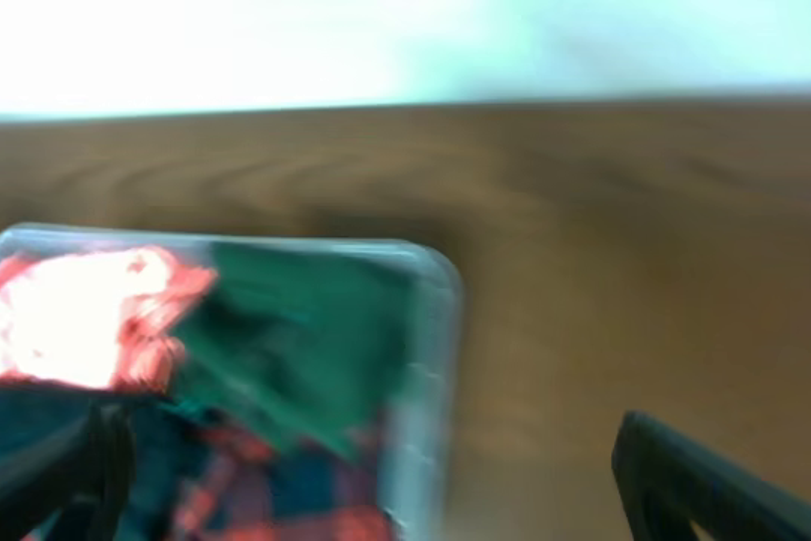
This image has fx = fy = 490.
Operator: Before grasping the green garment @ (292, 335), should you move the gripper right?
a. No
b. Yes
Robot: a
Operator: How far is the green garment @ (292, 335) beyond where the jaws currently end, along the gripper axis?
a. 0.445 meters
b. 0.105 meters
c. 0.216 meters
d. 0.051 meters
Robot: c
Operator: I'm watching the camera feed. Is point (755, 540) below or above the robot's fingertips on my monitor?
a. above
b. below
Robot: b
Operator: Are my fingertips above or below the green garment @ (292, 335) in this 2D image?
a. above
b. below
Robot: b
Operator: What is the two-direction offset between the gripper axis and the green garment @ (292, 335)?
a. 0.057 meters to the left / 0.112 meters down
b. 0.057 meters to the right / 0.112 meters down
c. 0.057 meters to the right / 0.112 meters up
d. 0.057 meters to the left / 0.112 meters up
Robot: a
